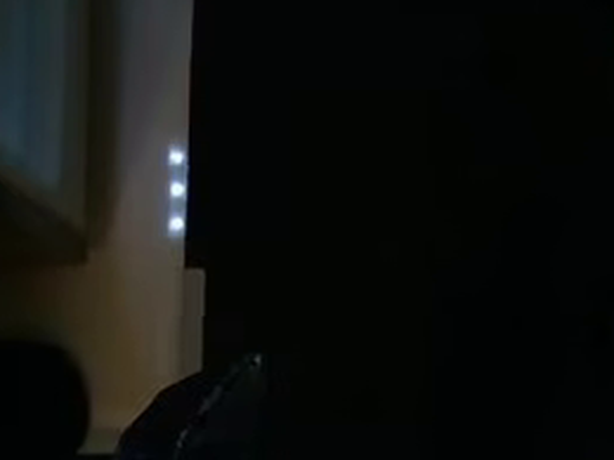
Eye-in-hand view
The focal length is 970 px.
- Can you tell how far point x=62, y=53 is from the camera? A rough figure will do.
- 57 centimeters
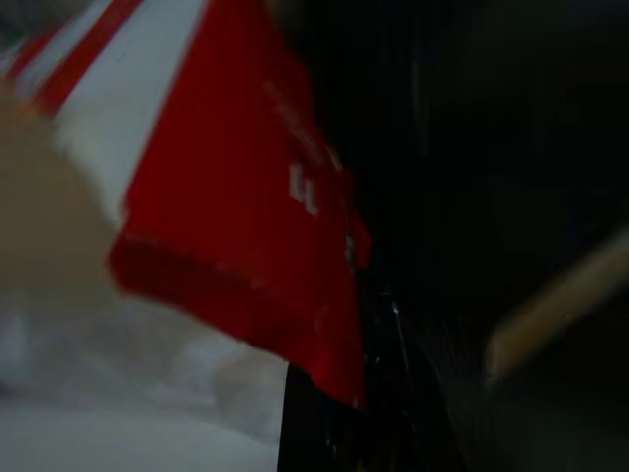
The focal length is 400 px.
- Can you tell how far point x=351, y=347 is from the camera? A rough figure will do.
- 7 centimeters
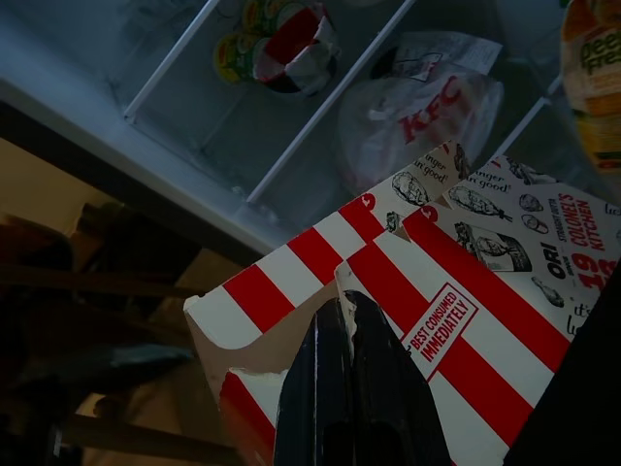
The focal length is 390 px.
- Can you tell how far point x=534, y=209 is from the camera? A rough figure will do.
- 18 centimeters
